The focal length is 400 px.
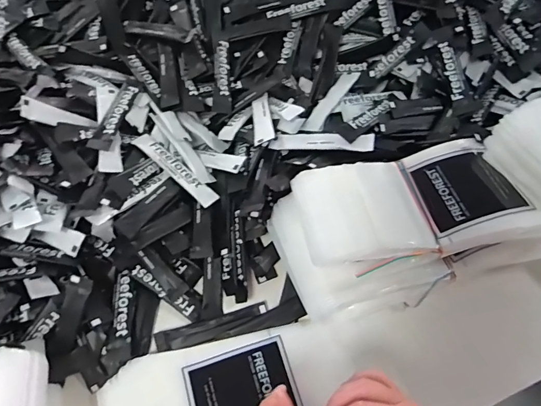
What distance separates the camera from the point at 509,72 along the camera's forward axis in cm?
51.6

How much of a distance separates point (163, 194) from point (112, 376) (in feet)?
0.64

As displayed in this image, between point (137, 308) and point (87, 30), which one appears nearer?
point (137, 308)

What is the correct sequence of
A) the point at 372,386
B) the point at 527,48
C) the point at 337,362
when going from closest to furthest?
the point at 372,386, the point at 337,362, the point at 527,48

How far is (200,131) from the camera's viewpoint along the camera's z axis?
0.52 m

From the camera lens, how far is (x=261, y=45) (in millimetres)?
548

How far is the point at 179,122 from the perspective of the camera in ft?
1.67

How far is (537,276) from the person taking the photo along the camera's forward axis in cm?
47.0

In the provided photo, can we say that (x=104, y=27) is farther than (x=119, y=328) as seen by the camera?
Yes

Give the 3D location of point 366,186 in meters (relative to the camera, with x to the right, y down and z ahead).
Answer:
(0.097, -0.016, 0.407)

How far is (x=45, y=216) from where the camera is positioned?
413mm

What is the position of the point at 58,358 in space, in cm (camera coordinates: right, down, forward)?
(-21.4, 15.6, 40.0)

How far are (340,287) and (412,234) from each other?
9.1 cm

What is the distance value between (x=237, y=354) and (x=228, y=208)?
15.7 centimetres

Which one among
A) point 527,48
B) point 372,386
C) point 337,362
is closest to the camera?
point 372,386

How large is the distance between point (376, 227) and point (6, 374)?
345mm

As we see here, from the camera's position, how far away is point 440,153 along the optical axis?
0.45 metres

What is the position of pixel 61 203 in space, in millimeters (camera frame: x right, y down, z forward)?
(-224, 0, 426)

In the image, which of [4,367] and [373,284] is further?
[373,284]

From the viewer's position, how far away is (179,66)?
51.5 cm

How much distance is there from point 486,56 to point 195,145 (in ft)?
1.30

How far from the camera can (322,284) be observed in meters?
0.42

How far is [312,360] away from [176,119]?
32.5 centimetres
